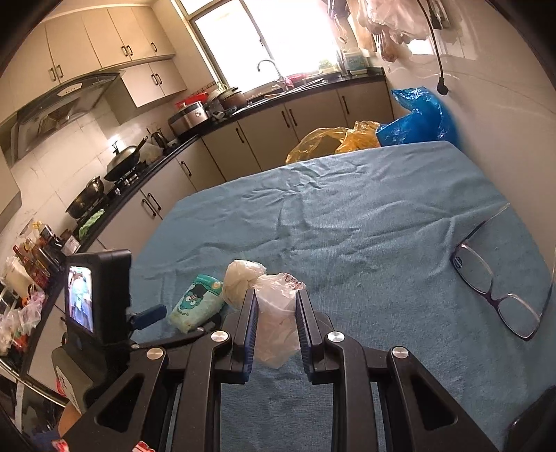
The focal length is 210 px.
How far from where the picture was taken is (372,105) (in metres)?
1.07

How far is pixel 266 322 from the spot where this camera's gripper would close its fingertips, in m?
0.03

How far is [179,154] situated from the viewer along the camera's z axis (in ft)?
4.32

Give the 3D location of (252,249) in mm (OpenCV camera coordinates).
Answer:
(-29, 13, 291)

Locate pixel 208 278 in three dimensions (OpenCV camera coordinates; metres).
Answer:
(-0.080, 0.047, 0.250)

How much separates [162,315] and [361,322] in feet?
0.76

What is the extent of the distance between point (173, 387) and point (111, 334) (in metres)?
0.08

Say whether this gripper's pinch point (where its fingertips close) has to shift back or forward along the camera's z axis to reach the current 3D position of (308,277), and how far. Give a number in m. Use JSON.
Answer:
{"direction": "forward", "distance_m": 0.093}

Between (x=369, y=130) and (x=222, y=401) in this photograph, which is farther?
(x=369, y=130)

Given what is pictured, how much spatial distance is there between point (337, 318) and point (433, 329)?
90mm

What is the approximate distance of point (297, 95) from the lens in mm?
1168

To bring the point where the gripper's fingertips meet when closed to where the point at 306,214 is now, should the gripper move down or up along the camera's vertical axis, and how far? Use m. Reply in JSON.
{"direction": "up", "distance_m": 0.074}

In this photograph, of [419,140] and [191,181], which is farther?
[191,181]

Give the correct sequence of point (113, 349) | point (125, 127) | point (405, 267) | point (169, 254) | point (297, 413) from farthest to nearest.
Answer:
point (125, 127) > point (169, 254) > point (405, 267) > point (297, 413) > point (113, 349)

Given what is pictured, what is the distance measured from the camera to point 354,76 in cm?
110.6

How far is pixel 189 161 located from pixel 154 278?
4.306ft

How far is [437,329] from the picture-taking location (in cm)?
12.8

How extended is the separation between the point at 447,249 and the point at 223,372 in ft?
0.76

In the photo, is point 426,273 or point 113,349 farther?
point 426,273

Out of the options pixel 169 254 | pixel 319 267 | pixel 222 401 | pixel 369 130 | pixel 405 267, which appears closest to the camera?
pixel 222 401

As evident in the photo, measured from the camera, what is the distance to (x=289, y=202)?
340 millimetres

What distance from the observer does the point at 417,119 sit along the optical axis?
46.9 cm

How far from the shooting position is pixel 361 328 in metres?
0.16

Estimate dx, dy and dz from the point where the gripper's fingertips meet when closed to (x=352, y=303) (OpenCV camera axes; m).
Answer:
(0.072, 0.022, 0.054)

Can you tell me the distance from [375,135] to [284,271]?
65.7 cm

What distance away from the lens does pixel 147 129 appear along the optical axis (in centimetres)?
157.8

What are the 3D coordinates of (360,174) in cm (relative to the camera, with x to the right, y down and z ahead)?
(14.7, -11.2, 32.8)
